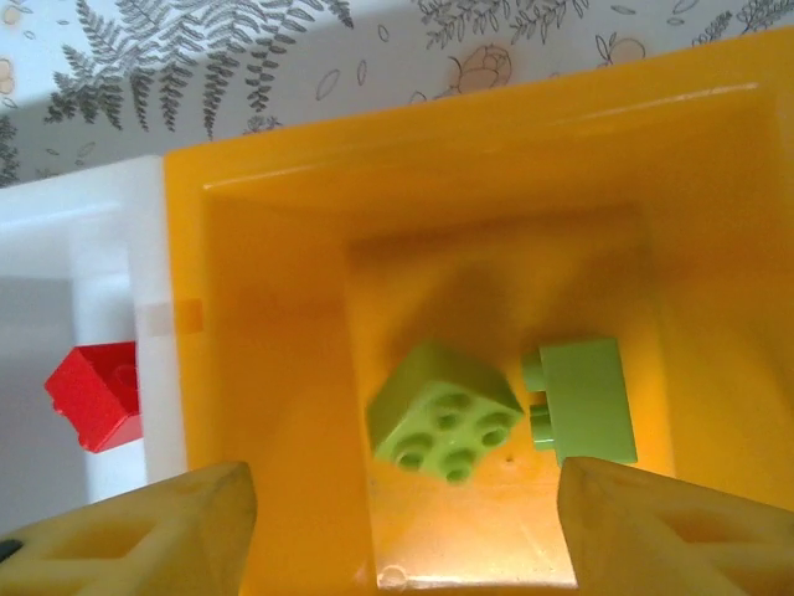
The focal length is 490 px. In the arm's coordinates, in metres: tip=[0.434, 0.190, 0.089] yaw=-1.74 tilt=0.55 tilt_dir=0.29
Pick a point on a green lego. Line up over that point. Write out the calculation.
Green lego: pixel (444, 409)
Spot straight below the gripper: (440, 439)
Error right in the picture ≈ 0.003 m
Error up in the picture ≈ 0.009 m
Picture right, in the arm's axes = (cos(yaw), sin(yaw)) = (cos(-1.74), sin(-1.74)) = (-0.168, -0.986)
Picture up, in the arm's axes = (-sin(yaw), cos(yaw)) = (0.986, -0.168)
Move = error right × picture right + error up × picture up = 0.003 × (-0.168, -0.986) + 0.009 × (0.986, -0.168) = (0.008, -0.004) m
New position = tip + move = (0.434, 0.190) + (0.008, -0.004) = (0.442, 0.186) m
Distance to move = √(0.008² + (-0.004)²) = 0.009 m
Lined up to begin with (within 0.02 m)? 0.009 < 0.02, so yes
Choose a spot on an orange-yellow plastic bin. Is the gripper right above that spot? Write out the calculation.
Orange-yellow plastic bin: pixel (613, 201)
Spot straight below the gripper: (440, 439)
Error right in the picture ≈ 0.049 m
Error up in the picture ≈ 0.065 m
Picture right, in the arm's axes = (cos(yaw), sin(yaw)) = (cos(-1.74), sin(-1.74)) = (-0.168, -0.986)
Picture up, in the arm's axes = (-sin(yaw), cos(yaw)) = (0.986, -0.168)
Move = error right × picture right + error up × picture up = 0.049 × (-0.168, -0.986) + 0.065 × (0.986, -0.168) = (0.056, -0.059) m
New position = tip + move = (0.434, 0.190) + (0.056, -0.059) = (0.490, 0.131) m
Distance to move = √(0.056² + (-0.059)²) = 0.081 m
Lined up (within 0.02 m)? 0.081 ≥ 0.02, so no
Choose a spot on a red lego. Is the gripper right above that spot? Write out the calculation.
Red lego: pixel (92, 388)
Spot straight below the gripper: (440, 439)
Error right in the picture ≈ -0.115 m
Error up in the picture ≈ 0.011 m
Picture right, in the arm's axes = (cos(yaw), sin(yaw)) = (cos(-1.74), sin(-1.74)) = (-0.168, -0.986)
Picture up, in the arm's axes = (-sin(yaw), cos(yaw)) = (0.986, -0.168)
Move = error right × picture right + error up × picture up = -0.115 × (-0.168, -0.986) + 0.011 × (0.986, -0.168) = (0.030, 0.112) m
New position = tip + move = (0.434, 0.190) + (0.030, 0.112) = (0.464, 0.302) m
Distance to move = √(0.030² + 0.112²) = 0.116 m
Lined up (within 0.02 m)? 0.116 ≥ 0.02, so no
